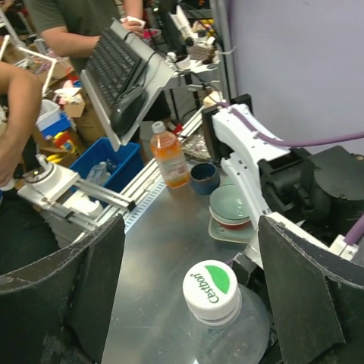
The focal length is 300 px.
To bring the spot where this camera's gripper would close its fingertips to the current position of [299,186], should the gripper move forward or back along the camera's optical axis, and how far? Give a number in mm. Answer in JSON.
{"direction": "forward", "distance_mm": 149}

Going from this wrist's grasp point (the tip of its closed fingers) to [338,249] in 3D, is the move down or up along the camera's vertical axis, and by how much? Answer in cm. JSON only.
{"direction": "down", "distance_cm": 2.4}

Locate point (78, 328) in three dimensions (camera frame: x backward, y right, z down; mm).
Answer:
(-90, -31, 44)

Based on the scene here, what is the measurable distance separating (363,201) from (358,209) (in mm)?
11

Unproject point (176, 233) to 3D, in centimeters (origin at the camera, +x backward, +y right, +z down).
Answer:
(-77.6, -1.2, 13.5)

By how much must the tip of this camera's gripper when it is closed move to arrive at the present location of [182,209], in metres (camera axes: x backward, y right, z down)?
(-0.681, -0.003, 0.056)

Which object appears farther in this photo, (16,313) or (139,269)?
(139,269)

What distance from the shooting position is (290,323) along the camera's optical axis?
9.8cm

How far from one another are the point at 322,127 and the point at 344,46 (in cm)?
18.8

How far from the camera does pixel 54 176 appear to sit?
0.961 meters

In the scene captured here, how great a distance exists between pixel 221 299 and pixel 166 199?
713 mm

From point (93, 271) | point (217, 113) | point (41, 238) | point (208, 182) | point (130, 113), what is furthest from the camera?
point (41, 238)

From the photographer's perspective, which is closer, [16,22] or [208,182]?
[208,182]

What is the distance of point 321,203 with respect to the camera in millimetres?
260

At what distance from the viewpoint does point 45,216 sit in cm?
103.1

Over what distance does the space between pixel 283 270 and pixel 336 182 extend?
176 millimetres

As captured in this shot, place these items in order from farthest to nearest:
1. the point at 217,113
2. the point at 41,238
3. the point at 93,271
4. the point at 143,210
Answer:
the point at 41,238 → the point at 143,210 → the point at 217,113 → the point at 93,271

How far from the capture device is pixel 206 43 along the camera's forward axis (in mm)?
1190

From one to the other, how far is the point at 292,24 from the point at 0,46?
126.29 inches

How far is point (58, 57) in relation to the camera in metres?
3.022

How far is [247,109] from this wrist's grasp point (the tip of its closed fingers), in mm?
403

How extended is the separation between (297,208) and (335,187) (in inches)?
2.87

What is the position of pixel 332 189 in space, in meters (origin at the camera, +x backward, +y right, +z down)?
(-0.245, 0.129, 0.007)

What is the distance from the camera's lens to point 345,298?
62 millimetres

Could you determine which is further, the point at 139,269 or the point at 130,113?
the point at 139,269

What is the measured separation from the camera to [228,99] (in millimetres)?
739

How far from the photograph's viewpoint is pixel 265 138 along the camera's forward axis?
408 millimetres
